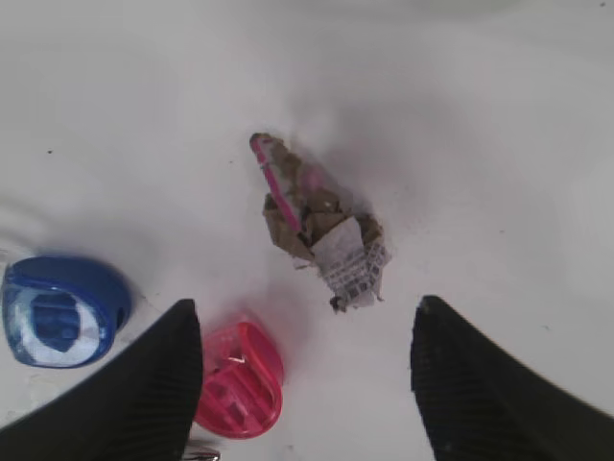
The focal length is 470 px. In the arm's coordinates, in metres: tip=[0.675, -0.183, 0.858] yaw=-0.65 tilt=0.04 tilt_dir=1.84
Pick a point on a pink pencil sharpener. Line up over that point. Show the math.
Pink pencil sharpener: at (240, 379)
Where the gripper would land: (304, 265)
Error right in the image ≈ -0.024 m
Error up in the image ≈ -0.053 m
Image right, in the arm's axes = (cos(yaw), sin(yaw)) = (cos(-0.65), sin(-0.65)) = (0.796, -0.605)
Image up, in the arm's axes = (-sin(yaw), cos(yaw)) = (0.605, 0.796)
Move = error right · image right + error up · image up = -0.024 · (0.796, -0.605) + (-0.053) · (0.605, 0.796) = (-0.051, -0.028) m
New position = tip + move = (0.675, -0.183) + (-0.051, -0.028) = (0.624, -0.211) m
Length of the move = √((-0.051)² + (-0.028)²) = 0.058 m
Lined up before moving (within 0.02 m)? 0.058 ≥ 0.02, so no
